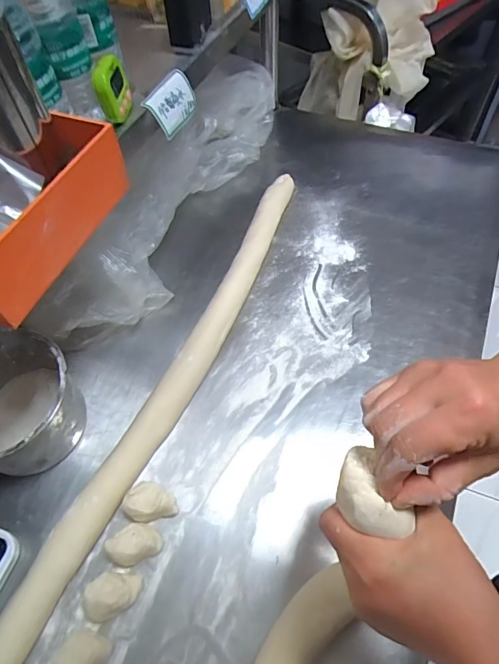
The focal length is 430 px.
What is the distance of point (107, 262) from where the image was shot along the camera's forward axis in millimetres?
596

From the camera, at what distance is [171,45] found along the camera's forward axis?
59.9 cm

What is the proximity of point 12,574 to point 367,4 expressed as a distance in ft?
3.710

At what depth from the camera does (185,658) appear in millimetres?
437

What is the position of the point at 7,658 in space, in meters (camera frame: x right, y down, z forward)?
(-0.239, 0.322, 0.427)

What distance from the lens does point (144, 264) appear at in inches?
25.14

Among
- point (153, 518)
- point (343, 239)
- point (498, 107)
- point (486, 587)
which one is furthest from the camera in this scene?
point (498, 107)

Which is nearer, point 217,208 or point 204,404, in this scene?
point 204,404

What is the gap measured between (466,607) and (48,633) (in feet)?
1.386

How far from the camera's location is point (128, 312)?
0.620 m

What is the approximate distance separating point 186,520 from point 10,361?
311mm

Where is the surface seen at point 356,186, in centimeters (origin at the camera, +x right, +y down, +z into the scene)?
(19.7, -26.6, 79.6)

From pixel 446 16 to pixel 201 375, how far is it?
47.79 inches

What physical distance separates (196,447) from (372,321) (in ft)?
1.007

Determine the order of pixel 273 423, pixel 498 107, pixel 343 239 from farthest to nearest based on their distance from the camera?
1. pixel 498 107
2. pixel 343 239
3. pixel 273 423

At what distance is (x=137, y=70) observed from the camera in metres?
0.662

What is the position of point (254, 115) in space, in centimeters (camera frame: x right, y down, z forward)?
(1.0, -42.7, 85.7)

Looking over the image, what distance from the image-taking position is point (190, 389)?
57.1 cm

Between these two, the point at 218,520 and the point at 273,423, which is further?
the point at 273,423

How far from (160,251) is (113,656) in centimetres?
53.9

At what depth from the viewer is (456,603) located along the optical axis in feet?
0.838

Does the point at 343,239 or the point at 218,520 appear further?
the point at 343,239

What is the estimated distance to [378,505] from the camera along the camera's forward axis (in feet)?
0.898
